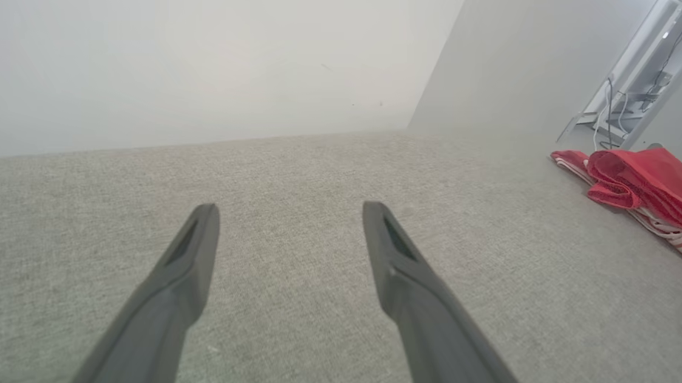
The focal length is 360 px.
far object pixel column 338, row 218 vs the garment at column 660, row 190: The garment at column 660, row 190
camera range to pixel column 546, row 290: 25.5 centimetres
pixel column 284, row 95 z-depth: 52.7 centimetres
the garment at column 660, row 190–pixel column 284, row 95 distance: 45.1 centimetres
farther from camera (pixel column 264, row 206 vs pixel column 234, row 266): Pixel column 264, row 206
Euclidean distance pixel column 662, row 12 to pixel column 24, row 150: 240.2 centimetres
